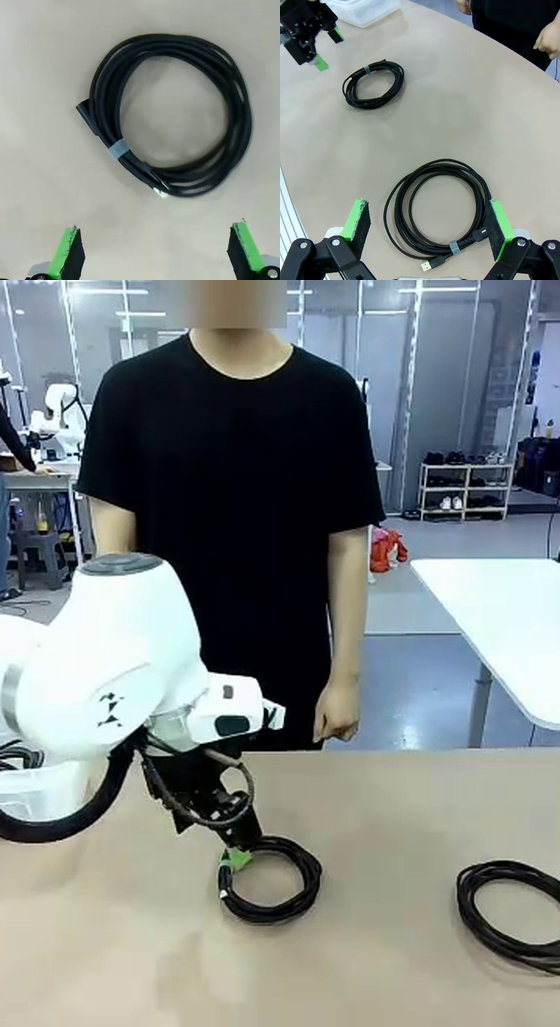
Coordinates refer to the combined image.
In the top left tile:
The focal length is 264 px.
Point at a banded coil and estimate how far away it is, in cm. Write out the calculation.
Pixel: (117, 151)
Opposite edges: (109, 52), (238, 163)
Apparent size = sqrt((238 - 109)^2 + (163 - 52)^2) = 170 px
Physical size ≈ 14.6 cm
Depth = focal length * physical size / apparent size = 264 * 14.6 / 170 = 22.7 cm
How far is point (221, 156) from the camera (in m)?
0.226
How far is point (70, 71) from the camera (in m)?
0.219
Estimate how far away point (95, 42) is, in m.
0.216
